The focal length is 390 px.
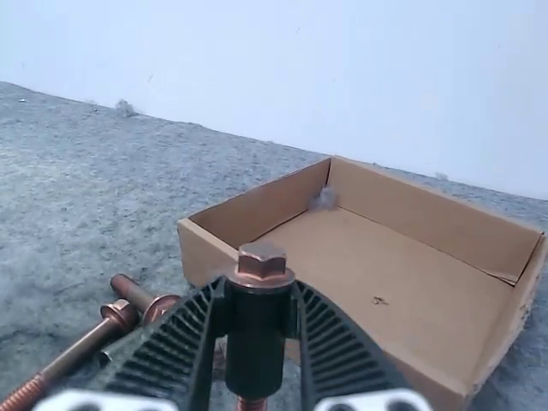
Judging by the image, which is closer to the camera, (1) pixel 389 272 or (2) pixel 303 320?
(2) pixel 303 320

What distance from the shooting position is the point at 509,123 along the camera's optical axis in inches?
14.81

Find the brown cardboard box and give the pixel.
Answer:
[445, 230]

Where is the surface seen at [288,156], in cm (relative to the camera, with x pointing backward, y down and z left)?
(-44.5, -5.4, -2.1)

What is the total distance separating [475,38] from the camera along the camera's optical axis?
355 mm

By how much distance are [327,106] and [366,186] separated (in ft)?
0.522

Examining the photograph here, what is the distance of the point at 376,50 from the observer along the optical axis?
39.7cm

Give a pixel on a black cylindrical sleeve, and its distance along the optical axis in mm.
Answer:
(257, 334), 118 mm

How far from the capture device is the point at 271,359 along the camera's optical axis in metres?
0.122

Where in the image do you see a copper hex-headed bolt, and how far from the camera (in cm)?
[260,264], 11.6 cm

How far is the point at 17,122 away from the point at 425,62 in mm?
491

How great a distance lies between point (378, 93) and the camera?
1.369 ft

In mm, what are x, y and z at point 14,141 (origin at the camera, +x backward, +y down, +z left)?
(-445, -70, 293)

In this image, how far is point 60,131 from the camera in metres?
0.476

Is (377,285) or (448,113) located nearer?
(377,285)

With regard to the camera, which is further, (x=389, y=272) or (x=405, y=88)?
(x=405, y=88)

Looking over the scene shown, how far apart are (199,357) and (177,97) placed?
0.474 meters

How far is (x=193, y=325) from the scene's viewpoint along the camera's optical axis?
0.101 m

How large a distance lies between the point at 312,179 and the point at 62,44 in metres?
0.448

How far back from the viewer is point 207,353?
0.099m
